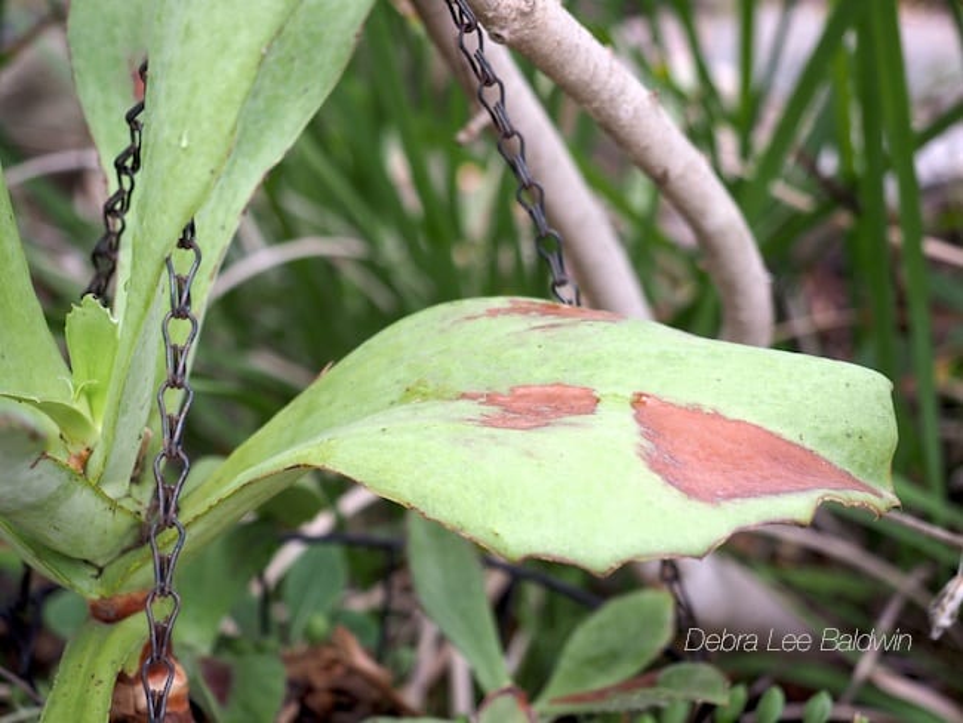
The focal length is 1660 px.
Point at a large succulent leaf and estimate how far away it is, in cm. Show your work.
Position in the image: (575, 436)
Opposite edges: (107, 572), (889, 436)
Size in the image = sqrt((889 - 107)^2 + (572 - 436)^2) = 794 px
Real size: about 18.7 cm
Distance from the camera = focal length * real size / size in the image = 1660 * 18.7 / 794 = 39.1 cm
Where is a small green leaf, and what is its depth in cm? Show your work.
Position in the image: (648, 692)
Opposite edges: (538, 710), (725, 680)
Size in the image = sqrt((725 - 538)^2 + (710 - 680)^2) = 189 px
Real size: about 5.4 cm
Distance from the camera = focal length * real size / size in the image = 1660 * 5.4 / 189 = 47.4 cm
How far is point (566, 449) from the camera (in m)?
0.38
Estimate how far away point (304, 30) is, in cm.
46.7
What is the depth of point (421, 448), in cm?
38.2
